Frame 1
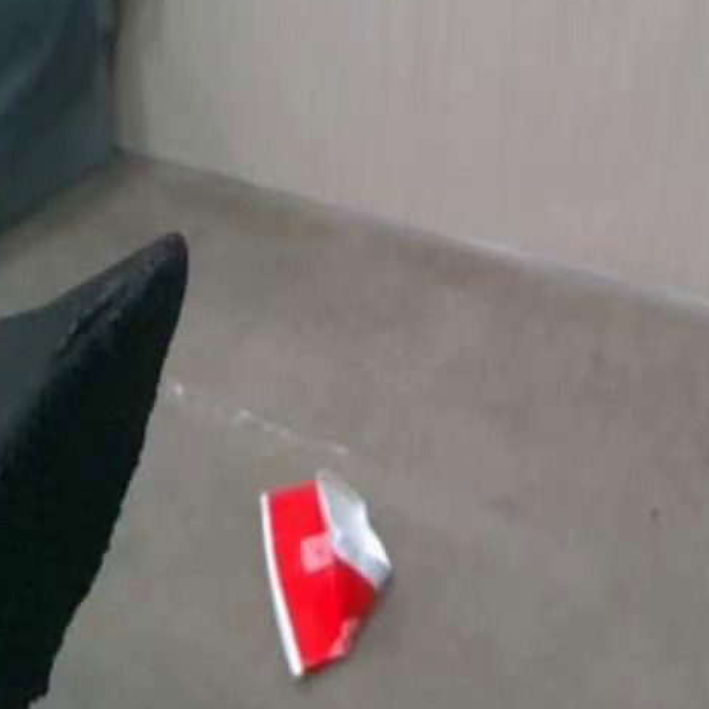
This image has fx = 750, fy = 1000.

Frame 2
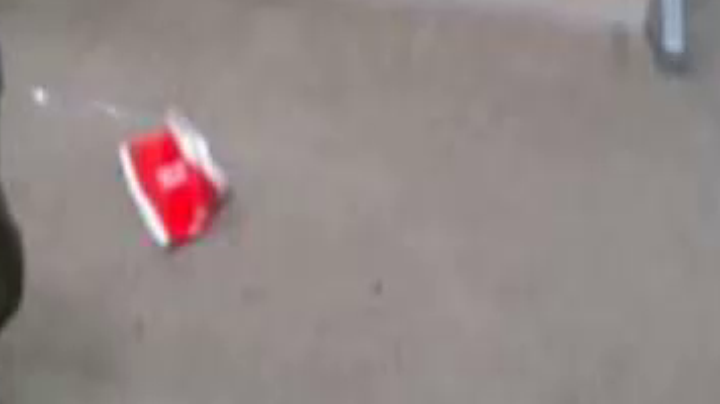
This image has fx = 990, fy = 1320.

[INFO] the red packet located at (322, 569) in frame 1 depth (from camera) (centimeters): 63.6
